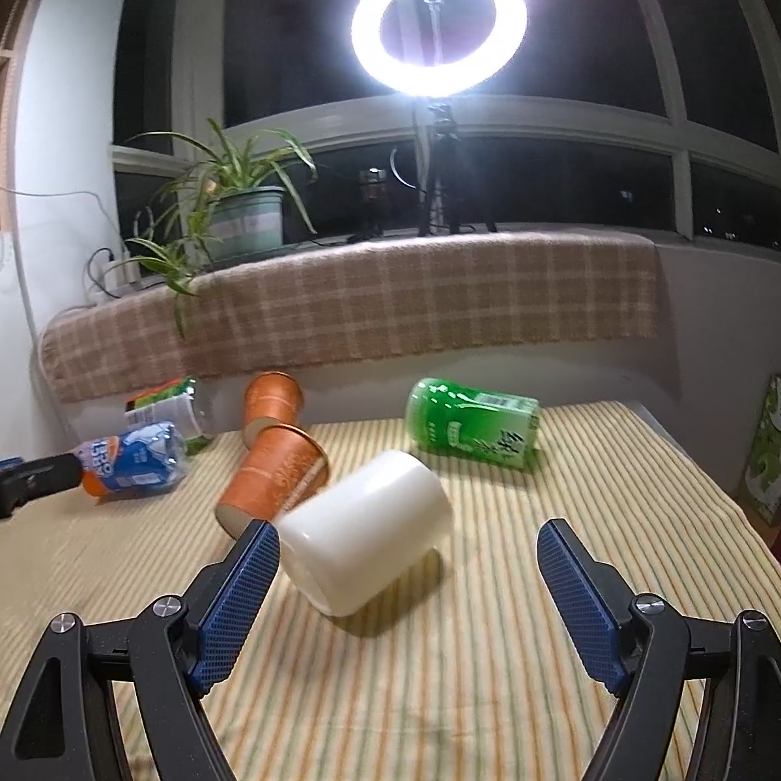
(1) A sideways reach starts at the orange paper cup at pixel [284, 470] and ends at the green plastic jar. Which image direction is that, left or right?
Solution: right
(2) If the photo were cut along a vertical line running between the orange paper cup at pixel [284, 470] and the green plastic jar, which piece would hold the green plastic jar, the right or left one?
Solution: right
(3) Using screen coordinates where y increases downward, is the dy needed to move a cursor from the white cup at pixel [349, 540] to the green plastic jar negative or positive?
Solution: negative
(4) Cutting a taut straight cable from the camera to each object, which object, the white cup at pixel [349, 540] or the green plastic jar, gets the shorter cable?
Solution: the white cup
